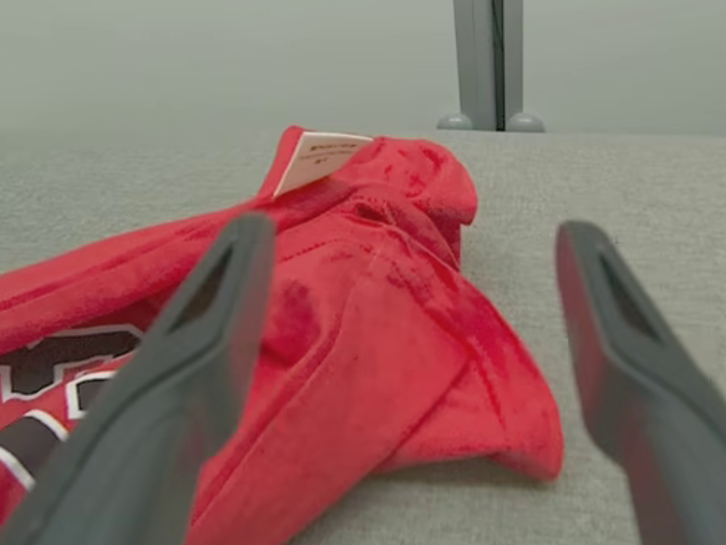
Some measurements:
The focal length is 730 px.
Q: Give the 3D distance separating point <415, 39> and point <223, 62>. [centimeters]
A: 20.7 cm
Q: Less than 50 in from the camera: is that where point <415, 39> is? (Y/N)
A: Y
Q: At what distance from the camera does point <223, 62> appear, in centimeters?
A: 74.4 cm
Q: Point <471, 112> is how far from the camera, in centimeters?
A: 70.2 cm
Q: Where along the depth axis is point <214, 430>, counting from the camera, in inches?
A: 3.4 in
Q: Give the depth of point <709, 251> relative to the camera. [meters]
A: 0.286 m
